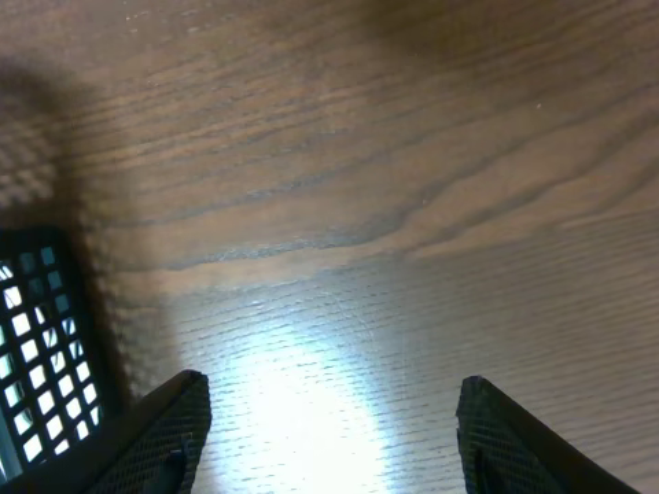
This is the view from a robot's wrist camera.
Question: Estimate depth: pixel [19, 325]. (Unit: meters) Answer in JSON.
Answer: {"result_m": 0.188}

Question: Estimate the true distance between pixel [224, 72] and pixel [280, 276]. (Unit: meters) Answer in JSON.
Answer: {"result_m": 0.106}

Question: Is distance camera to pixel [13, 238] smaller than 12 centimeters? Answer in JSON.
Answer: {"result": false}

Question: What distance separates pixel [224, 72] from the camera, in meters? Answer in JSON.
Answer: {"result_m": 0.217}

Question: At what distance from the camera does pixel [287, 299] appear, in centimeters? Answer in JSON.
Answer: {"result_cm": 23.7}

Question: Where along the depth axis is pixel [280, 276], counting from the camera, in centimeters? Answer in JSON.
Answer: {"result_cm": 23.4}

